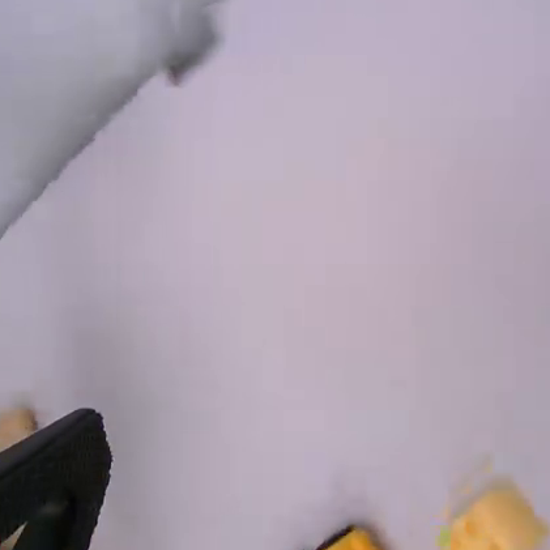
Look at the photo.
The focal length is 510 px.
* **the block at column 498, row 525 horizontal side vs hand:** Right.
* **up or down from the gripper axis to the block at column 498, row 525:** Down.
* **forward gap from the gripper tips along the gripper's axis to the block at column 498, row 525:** 4.4 in.
